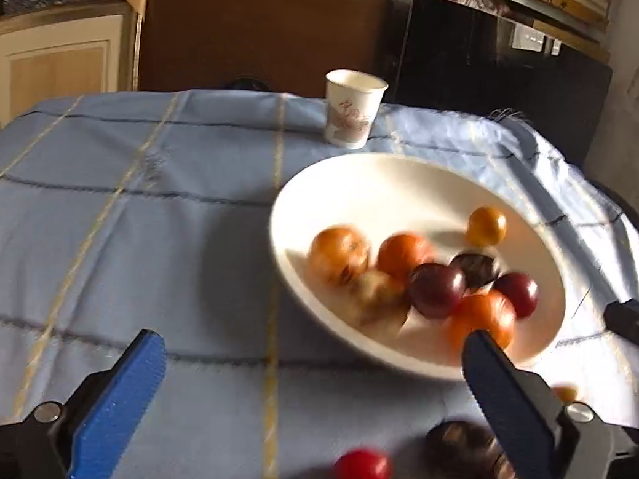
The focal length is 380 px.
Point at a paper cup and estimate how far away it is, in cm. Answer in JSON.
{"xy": [354, 96], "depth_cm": 41.5}
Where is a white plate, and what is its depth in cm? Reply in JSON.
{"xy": [374, 193], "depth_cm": 37.0}
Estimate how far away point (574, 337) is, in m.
0.270
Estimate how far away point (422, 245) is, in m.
0.264
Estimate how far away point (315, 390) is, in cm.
21.5
